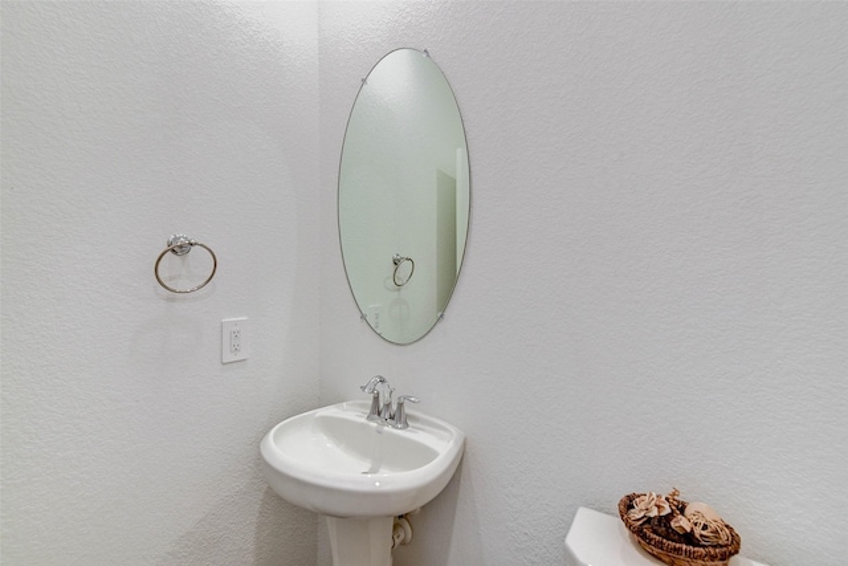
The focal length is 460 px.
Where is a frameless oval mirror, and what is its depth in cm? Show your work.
Position in the image: (404, 195)
Edge pixels: (402, 341), (407, 49)
Span in pixels = √((407 - 402)² + (341 - 49)²) = 292 px
Real span ≈ 82.7 cm
Depth = focal length · real span / span in pixels = 460 · 82.7 / 292 = 130.3 cm
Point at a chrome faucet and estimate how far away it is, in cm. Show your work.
Position in the image: (386, 403)
Edge pixels: (369, 381), (406, 427)
Span in pixels = √((406 - 369)² + (427 - 381)²) = 59 px
Real span ≈ 16.0 cm
Depth = focal length · real span / span in pixels = 460 · 16.0 / 59 = 124.7 cm
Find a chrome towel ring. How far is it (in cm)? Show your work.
Position in the image: (182, 249)
Edge pixels: (176, 233), (192, 292)
Span in pixels = √((192 - 176)² + (292 - 233)²) = 61 px
Real span ≈ 14.5 cm
Depth = focal length · real span / span in pixels = 460 · 14.5 / 61 = 109.3 cm
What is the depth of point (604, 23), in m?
0.97
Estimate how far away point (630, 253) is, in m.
0.94
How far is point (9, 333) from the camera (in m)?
0.91
